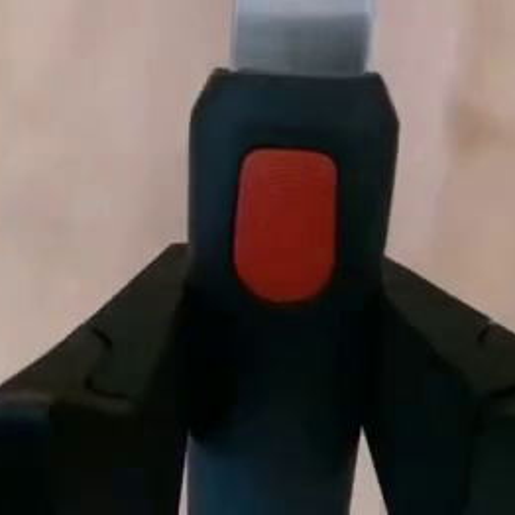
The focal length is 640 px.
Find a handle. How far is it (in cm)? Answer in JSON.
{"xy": [287, 232], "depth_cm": 7.8}
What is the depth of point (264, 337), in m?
0.081
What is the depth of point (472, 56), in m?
0.199
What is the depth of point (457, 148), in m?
0.200
